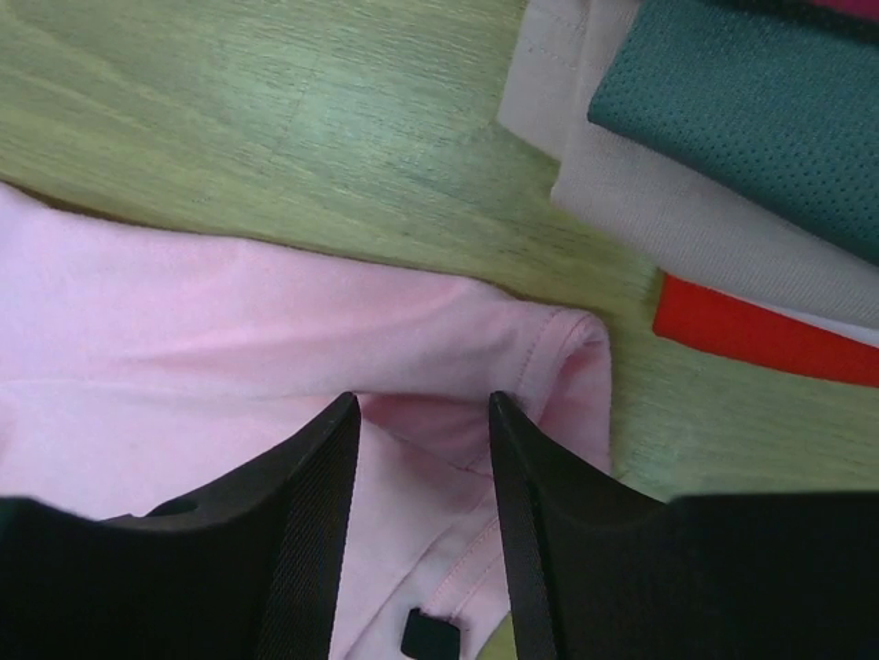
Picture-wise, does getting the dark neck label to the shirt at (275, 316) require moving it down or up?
Up.

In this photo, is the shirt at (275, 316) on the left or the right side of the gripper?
Left.

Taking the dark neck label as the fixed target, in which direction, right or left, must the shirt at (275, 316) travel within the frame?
Right.

